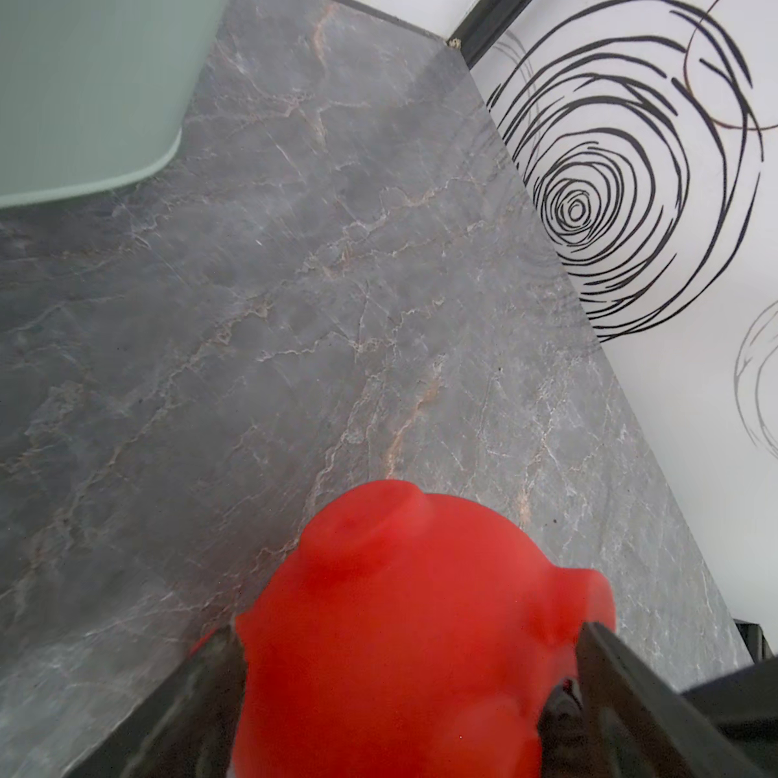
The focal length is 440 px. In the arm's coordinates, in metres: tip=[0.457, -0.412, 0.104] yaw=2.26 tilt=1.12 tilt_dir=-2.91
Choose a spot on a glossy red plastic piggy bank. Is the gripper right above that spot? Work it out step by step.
Glossy red plastic piggy bank: pixel (410, 627)
Spot straight below the gripper: (406, 639)
Gap right in the image ≈ 0.002 m
Gap up in the image ≈ 0.002 m
Image right, in the arm's axes = (cos(yaw), sin(yaw)) = (cos(2.26), sin(2.26)) = (-0.636, 0.772)
Image up, in the arm's axes = (-sin(yaw), cos(yaw)) = (-0.772, -0.636)
Move = gap right × image right + gap up × image up = 0.002 × (-0.636, 0.772) + 0.002 × (-0.772, -0.636) = (-0.003, 0.000) m
New position = tip + move = (0.457, -0.412) + (-0.003, 0.000) = (0.454, -0.412) m
Length of the move = √((-0.003)² + 0.000²) = 0.003 m
Lined up (within 0.02 m)? 0.003 < 0.02, so yes
